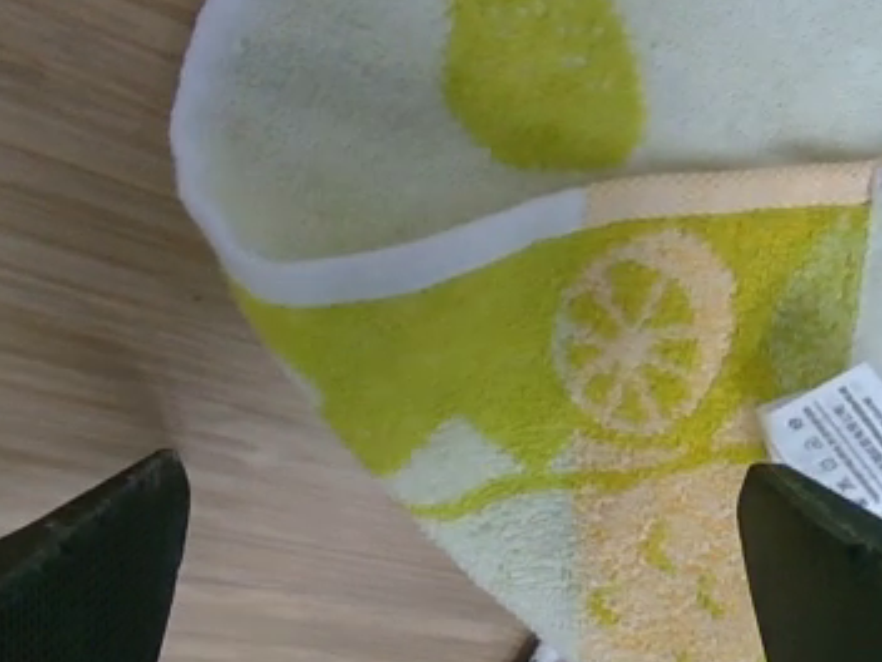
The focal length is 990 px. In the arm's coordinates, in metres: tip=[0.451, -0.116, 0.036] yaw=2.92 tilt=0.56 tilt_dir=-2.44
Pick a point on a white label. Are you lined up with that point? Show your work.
White label: pixel (845, 435)
Spot straight below the gripper: (447, 439)
Offset right in the image ~ 0.068 m
Offset up in the image ~ -0.004 m
Image right, in the arm's axes = (cos(yaw), sin(yaw)) = (cos(2.92), sin(2.92)) = (-0.976, 0.220)
Image up, in the arm's axes = (-sin(yaw), cos(yaw)) = (-0.220, -0.976)
Move = offset right * image right + offset up * image up = 0.068 * (-0.976, 0.220) + (-0.004) * (-0.220, -0.976) = (-0.065, 0.019) m
Target = tip + move = (0.451, -0.116) + (-0.065, 0.019) = (0.386, -0.097) m
Distance to move = sqrt((-0.065)**2 + 0.019**2) = 0.068 m
Lined up (within 0.02 m)? 0.068 >= 0.02, so no
